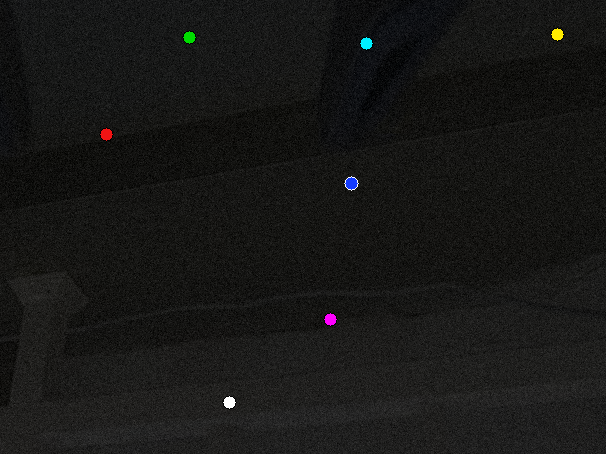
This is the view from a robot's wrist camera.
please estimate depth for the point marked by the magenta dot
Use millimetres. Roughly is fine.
939
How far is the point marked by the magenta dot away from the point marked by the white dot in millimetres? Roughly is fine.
285
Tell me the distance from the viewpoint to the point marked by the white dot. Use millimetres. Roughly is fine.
676
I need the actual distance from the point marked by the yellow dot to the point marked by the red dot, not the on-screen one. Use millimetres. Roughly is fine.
430
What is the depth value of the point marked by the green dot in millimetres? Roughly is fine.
626
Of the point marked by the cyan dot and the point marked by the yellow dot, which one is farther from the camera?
point marked by the yellow dot
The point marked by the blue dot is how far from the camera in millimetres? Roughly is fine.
697
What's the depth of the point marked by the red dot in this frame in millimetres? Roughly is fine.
710
